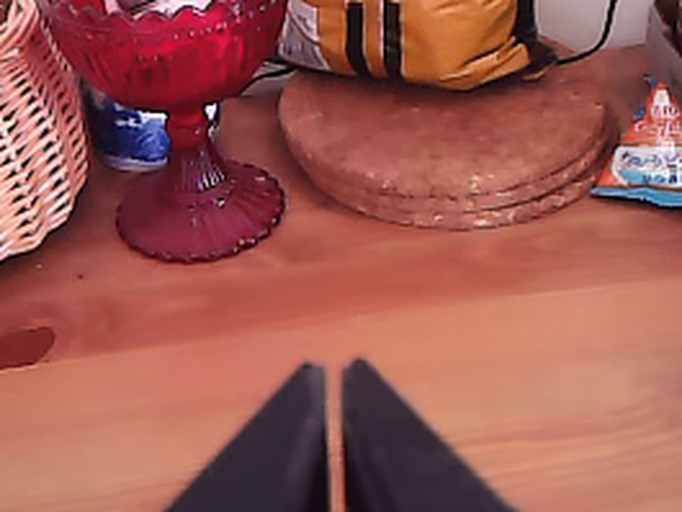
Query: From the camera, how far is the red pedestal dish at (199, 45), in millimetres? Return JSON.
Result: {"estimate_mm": 518}
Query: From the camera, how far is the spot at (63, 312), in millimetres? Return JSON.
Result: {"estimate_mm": 568}
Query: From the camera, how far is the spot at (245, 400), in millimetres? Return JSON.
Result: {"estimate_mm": 515}
